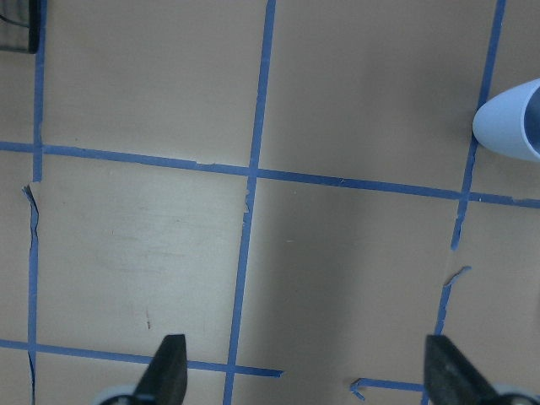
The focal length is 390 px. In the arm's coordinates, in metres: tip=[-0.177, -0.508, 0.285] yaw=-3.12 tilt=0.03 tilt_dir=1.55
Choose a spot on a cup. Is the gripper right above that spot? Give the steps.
Cup: at (507, 121)
Going straight down, the gripper lands at: (283, 220)
Gap right in the picture ≈ 0.197 m
Gap up in the picture ≈ 0.102 m
Picture right, in the arm's axes = (cos(yaw), sin(yaw)) = (cos(-3.12), sin(-3.12)) = (-1.000, -0.022)
Picture up, in the arm's axes = (-sin(yaw), cos(yaw)) = (0.022, -1.000)
Move = gap right × picture right + gap up × picture up = 0.197 × (-1.000, -0.022) + 0.102 × (0.022, -1.000) = (-0.195, -0.106) m
New position = tip + move = (-0.177, -0.508) + (-0.195, -0.106) = (-0.372, -0.614) m
Distance to move = √((-0.195)² + (-0.106)²) = 0.222 m
Lined up (within 0.02 m)? 0.222 ≥ 0.02, so no
